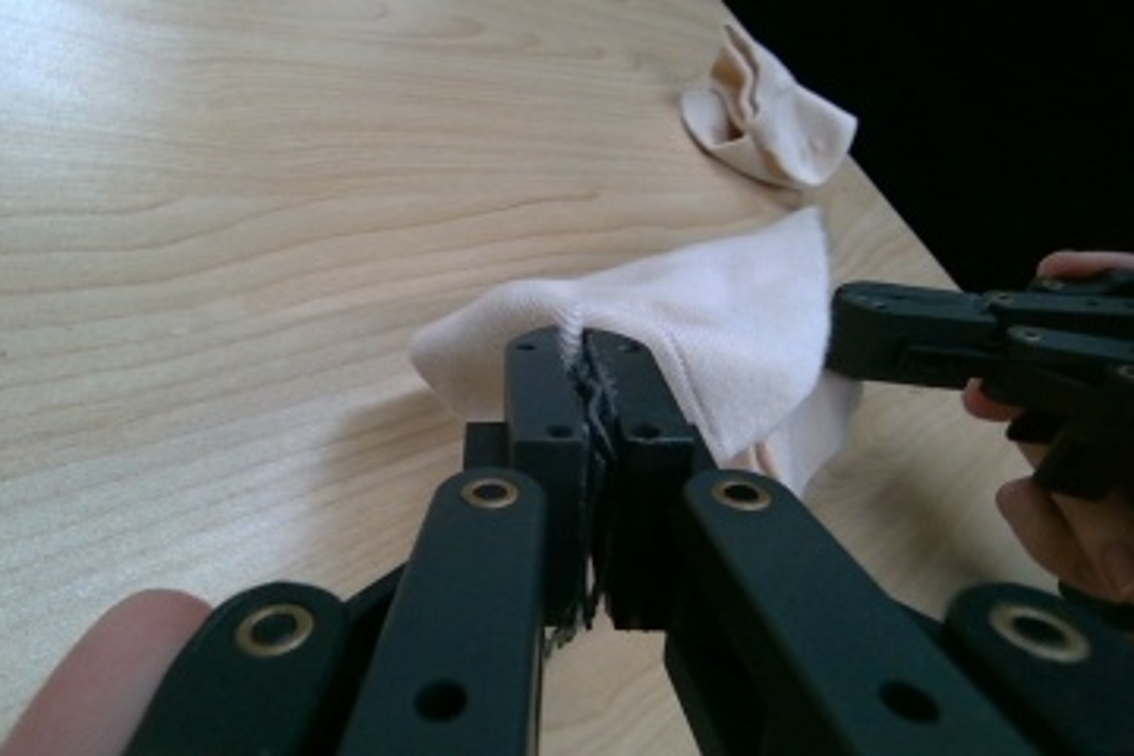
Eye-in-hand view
The cloth seen at (x=760, y=121) is approximately 8.1 cm in width.
The estimated depth of the cloth seen at (x=760, y=121) from the camera is 33.1 cm.
